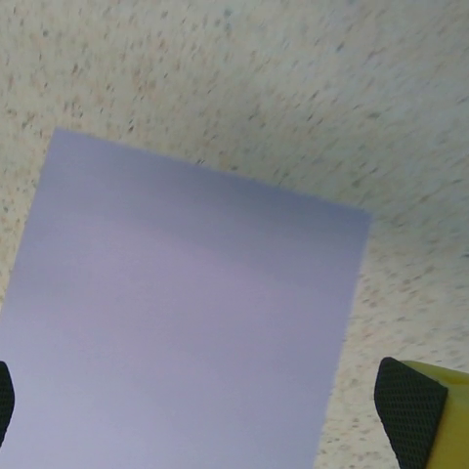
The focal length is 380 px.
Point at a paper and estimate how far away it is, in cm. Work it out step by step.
Position in the image: (171, 329)
Edges: (7, 292), (334, 374)
Apparent size = sqrt((334 - 7)^2 + (374 - 292)^2) = 337 px
Actual size: about 19.5 cm
Depth = focal length * actual size / apparent size = 380 * 19.5 / 337 = 22.0 cm
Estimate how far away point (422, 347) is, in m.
0.226
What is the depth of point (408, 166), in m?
0.231
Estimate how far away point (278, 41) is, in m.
0.232
